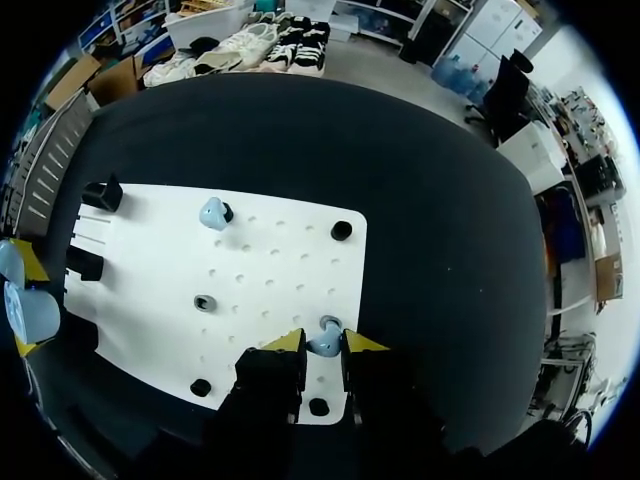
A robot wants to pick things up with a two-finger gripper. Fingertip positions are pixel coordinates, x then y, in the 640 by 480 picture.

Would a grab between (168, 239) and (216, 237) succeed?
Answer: No

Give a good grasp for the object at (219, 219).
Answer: [[197, 226], [251, 224]]

